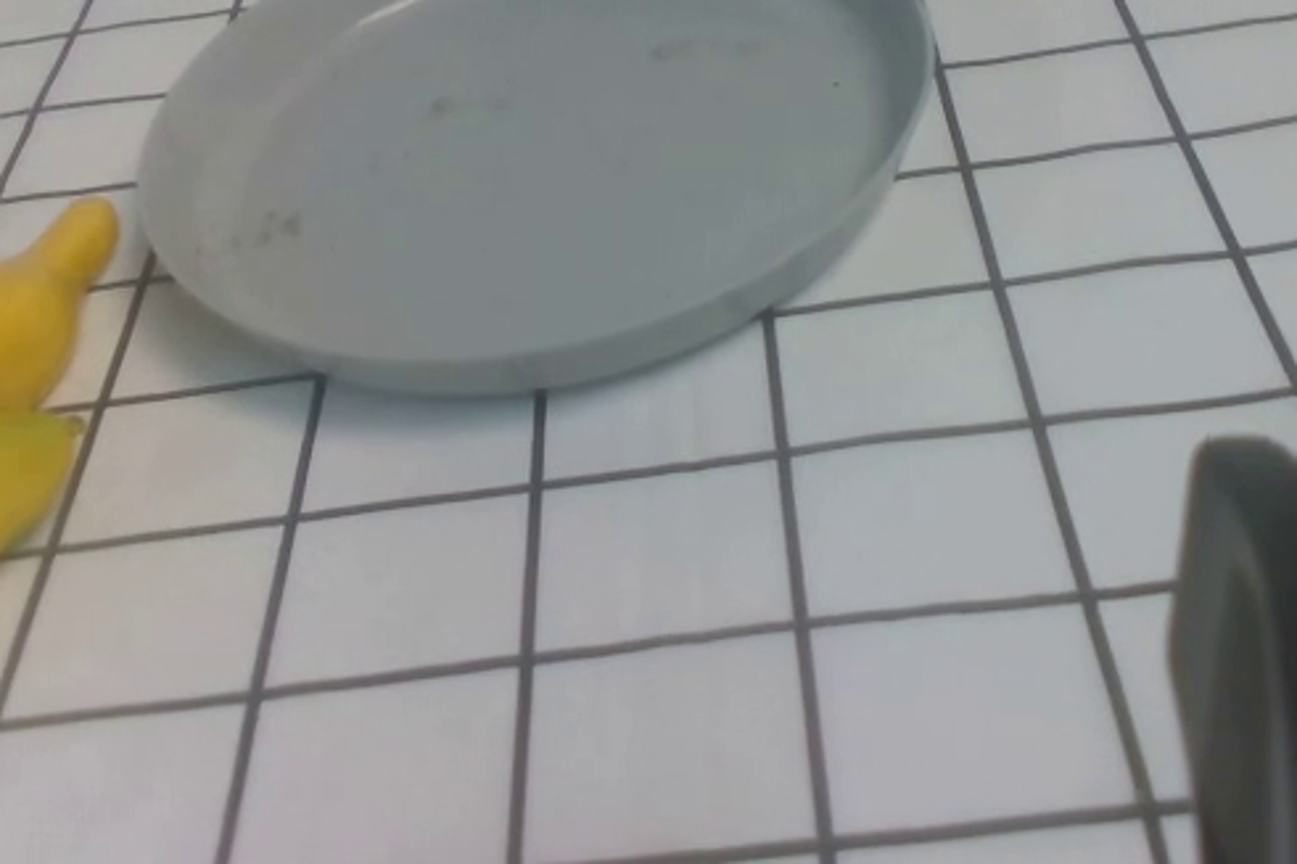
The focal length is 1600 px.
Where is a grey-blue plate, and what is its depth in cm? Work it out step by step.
Pixel: (545, 138)
Edges: (140, 234), (933, 51)
Apparent size = √((933 - 140)² + (234 - 51)²) = 814 px
Physical size ≈ 18.7 cm
Distance = focal length × physical size / apparent size = 1600 × 18.7 / 814 = 36.8 cm
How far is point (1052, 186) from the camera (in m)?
0.36
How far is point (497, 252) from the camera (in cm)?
36.6
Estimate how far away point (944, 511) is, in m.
0.29
